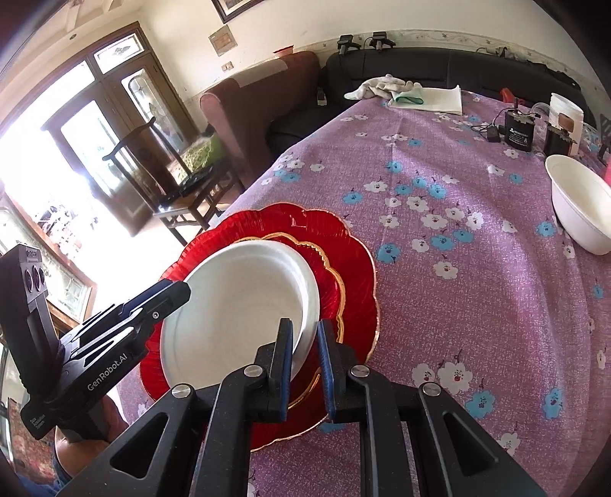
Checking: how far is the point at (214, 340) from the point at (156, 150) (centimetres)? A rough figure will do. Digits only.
157
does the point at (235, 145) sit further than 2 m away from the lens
no
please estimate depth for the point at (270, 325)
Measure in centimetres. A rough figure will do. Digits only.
17
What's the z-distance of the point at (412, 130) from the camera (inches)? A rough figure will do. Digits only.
13
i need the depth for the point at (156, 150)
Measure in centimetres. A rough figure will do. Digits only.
119
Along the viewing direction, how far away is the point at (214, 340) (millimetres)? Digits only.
174
